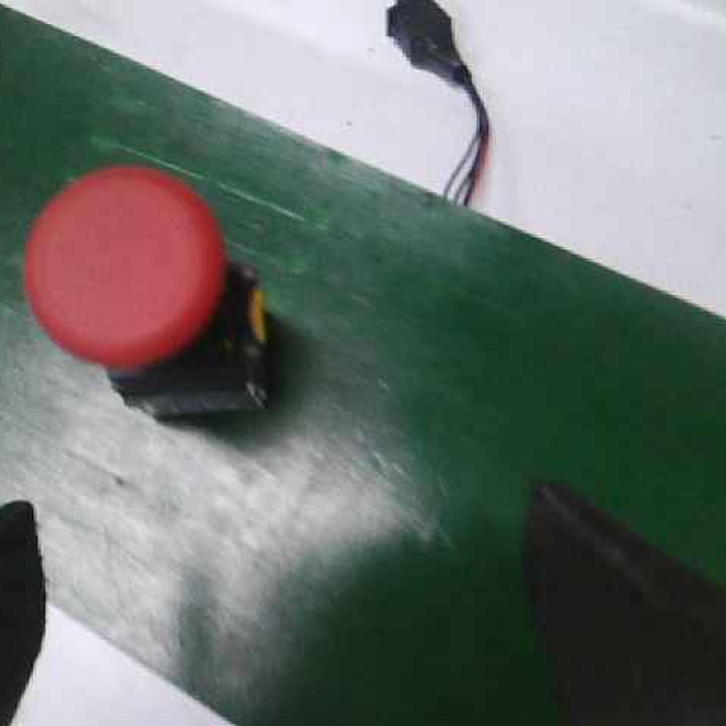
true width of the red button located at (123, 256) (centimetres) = 3.8
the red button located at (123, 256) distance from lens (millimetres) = 136
